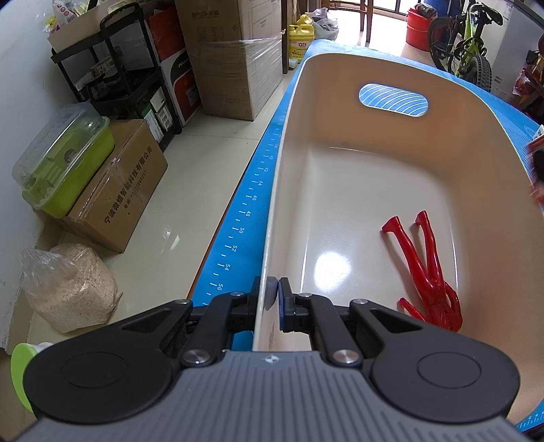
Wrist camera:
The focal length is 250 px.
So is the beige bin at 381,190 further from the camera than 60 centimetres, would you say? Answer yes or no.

no

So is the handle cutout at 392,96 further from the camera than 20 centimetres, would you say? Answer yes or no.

yes

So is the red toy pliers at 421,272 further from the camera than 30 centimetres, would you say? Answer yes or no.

no

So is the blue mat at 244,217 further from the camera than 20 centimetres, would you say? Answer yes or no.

yes

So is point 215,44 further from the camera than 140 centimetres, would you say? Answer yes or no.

no

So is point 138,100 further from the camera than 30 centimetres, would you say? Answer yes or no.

yes

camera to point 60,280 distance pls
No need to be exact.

I'd say 49 centimetres.

